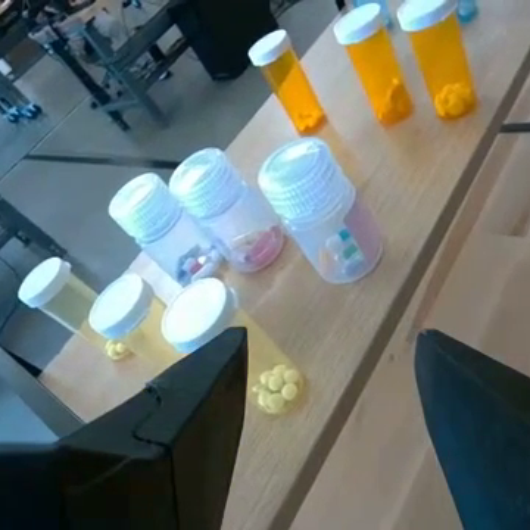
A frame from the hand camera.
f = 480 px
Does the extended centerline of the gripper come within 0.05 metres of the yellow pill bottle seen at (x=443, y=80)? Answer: No.
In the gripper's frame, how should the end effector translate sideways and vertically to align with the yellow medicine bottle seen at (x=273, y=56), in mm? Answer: 26 millimetres left, then 78 millimetres up.
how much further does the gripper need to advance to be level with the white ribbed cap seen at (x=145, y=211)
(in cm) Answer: 14.1 centimetres.
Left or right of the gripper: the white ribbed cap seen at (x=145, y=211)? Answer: Left.
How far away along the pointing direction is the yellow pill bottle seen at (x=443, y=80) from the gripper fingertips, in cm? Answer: 16.9 centimetres.
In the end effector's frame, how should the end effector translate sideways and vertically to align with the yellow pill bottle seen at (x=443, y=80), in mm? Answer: 65 millimetres right, then 64 millimetres up.
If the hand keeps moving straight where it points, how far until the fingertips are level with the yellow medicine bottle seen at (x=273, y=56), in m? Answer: 0.215 metres.
